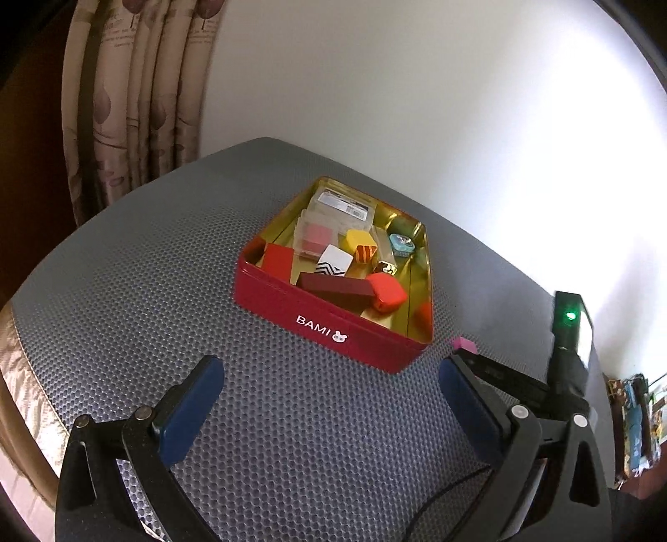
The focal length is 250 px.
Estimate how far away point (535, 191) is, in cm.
40.4
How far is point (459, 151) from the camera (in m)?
0.436
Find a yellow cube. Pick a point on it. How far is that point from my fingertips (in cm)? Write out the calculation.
Where the fingertips would meet: at (331, 349), depth ≈ 13.1 cm
Yellow cube: at (357, 243), depth ≈ 29.6 cm
Forward = object depth − fingertip depth = 29.6 − 13.1 = 16.5 cm
Right of the fingertips ≈ 3.1 cm
Down from the fingertips ≈ -8.1 cm
Straight-line distance = √(forward² + right² + down²) = √(16.5² + 3.1² + (-8.1)²) = 18.6 cm
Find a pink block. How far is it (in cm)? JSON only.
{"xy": [464, 341], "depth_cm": 26.6}
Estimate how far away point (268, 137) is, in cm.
54.8
